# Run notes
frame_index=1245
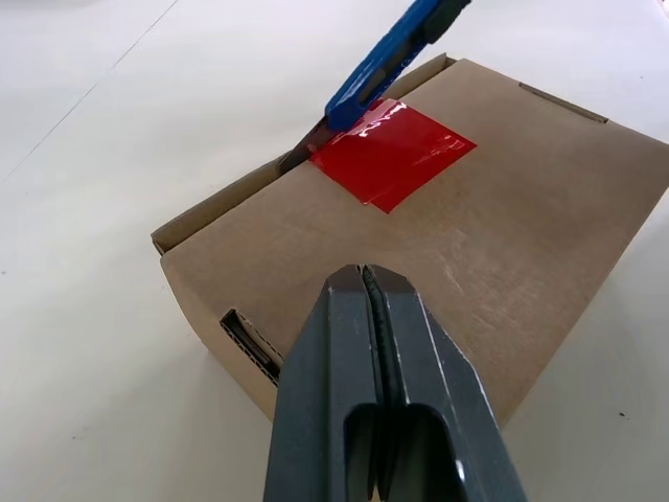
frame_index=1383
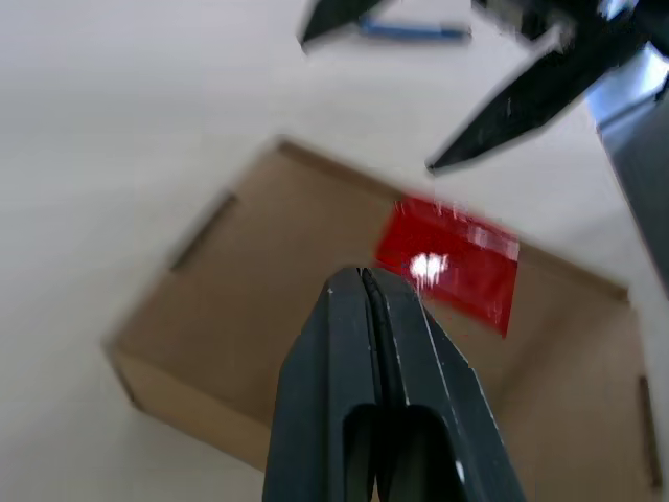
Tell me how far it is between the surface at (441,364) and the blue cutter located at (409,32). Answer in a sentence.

Going straight from the surface at (441,364) to the blue cutter located at (409,32) covers 33.6 centimeters.

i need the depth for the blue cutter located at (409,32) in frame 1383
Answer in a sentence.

The range from the camera to the blue cutter located at (409,32) in frame 1383 is 33.1 centimeters.

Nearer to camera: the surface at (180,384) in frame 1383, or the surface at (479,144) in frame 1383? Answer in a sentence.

Comparing the surface at (180,384) in frame 1383 and the surface at (479,144) in frame 1383, the smaller distance from the camera belongs to the surface at (180,384) in frame 1383.

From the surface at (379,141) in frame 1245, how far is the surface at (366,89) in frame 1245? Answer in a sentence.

The surface at (379,141) in frame 1245 and the surface at (366,89) in frame 1245 are 1.8 centimeters apart.

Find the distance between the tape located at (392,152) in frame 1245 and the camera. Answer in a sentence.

The distance between the lens and the tape located at (392,152) in frame 1245 is 14.1 centimeters.

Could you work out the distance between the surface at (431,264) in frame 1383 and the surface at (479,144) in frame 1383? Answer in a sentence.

As the crow flies, the surface at (431,264) in frame 1383 to the surface at (479,144) in frame 1383 is 4.2 centimeters.

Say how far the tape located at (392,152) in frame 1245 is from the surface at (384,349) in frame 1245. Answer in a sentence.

Taking depth into account, the tape located at (392,152) in frame 1245 and the surface at (384,349) in frame 1245 are 9.1 centimeters apart.

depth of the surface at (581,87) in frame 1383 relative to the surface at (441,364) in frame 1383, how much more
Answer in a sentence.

Compared with the surface at (441,364) in frame 1383, the surface at (581,87) in frame 1383 is farther from the lens by 6.9 centimeters.

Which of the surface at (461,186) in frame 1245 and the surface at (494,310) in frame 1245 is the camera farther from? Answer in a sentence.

When the surface at (461,186) in frame 1245 and the surface at (494,310) in frame 1245 are compared by camera distance, the farther is the surface at (461,186) in frame 1245.

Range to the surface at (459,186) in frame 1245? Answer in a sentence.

The surface at (459,186) in frame 1245 is at a depth of 13.1 centimeters.

